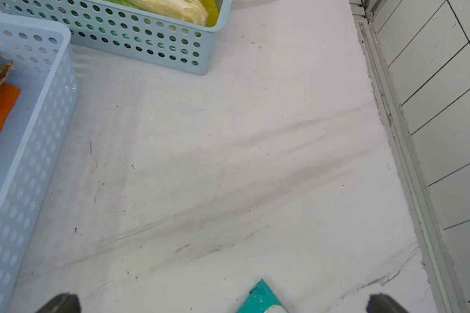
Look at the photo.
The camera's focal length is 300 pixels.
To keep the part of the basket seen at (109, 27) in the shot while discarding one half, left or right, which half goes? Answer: right
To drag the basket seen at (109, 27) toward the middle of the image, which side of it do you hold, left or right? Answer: right
